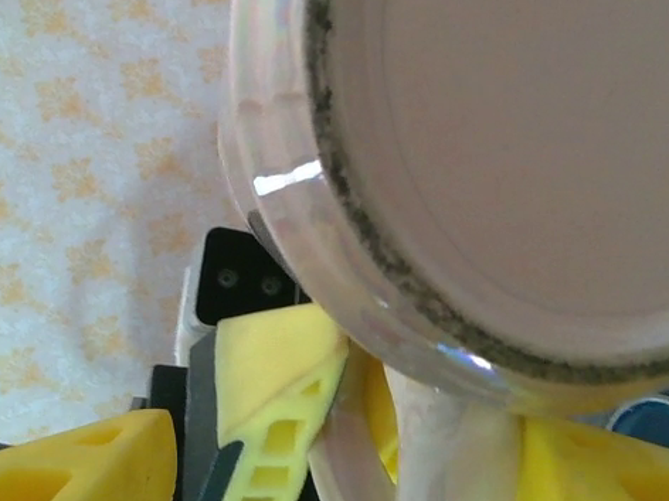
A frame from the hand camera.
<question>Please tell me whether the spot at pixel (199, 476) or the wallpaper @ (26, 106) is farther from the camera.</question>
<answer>the wallpaper @ (26, 106)</answer>
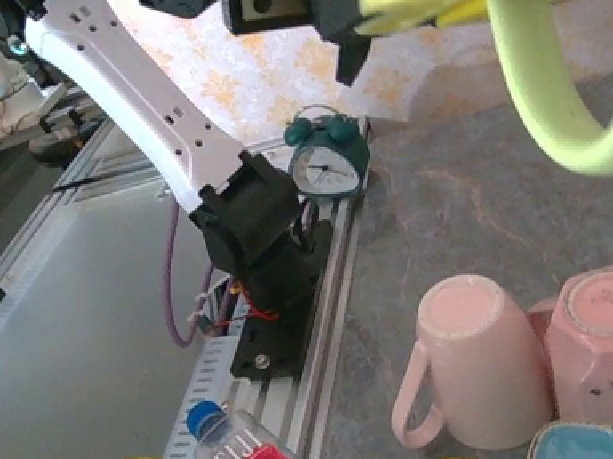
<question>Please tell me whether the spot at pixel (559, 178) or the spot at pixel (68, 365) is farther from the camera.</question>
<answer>the spot at pixel (68, 365)</answer>
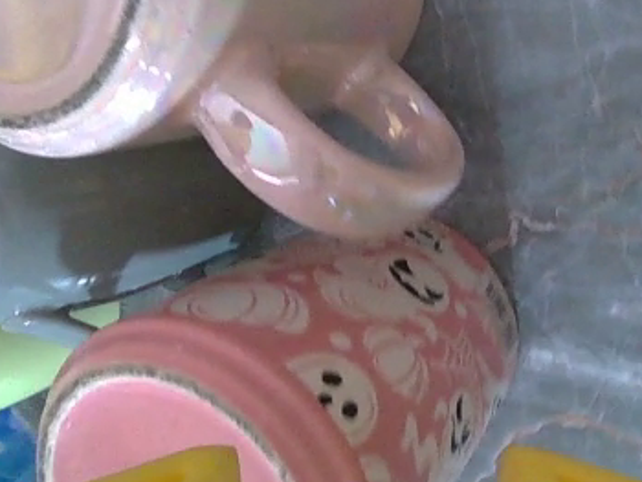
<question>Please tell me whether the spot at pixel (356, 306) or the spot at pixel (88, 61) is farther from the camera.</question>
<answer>the spot at pixel (356, 306)</answer>
